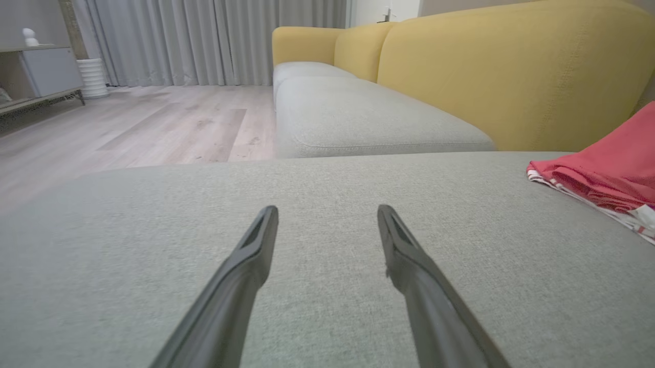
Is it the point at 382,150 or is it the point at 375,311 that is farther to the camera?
the point at 382,150

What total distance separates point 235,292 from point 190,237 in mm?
174

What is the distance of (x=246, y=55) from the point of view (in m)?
3.176

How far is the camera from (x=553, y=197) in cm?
28.4

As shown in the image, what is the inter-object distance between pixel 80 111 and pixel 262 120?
5.107ft

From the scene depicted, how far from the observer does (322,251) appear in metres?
0.201

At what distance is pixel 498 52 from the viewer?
0.673 meters

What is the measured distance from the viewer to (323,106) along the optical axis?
0.747 m

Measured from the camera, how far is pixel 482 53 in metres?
0.730

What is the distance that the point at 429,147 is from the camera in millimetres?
596

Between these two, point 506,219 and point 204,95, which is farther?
point 204,95

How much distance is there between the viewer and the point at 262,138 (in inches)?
61.35

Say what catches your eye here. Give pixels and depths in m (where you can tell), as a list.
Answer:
- yellow backrest (511, 76): 0.639 m
- garment (609, 163)

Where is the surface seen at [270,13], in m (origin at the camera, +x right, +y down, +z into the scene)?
(-0.690, -2.235, 3.003)

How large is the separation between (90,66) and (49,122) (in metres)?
0.931

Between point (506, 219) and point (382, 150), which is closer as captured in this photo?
point (506, 219)

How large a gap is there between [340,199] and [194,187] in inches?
6.85

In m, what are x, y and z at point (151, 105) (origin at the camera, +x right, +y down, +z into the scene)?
(-1.590, -0.813, 2.208)
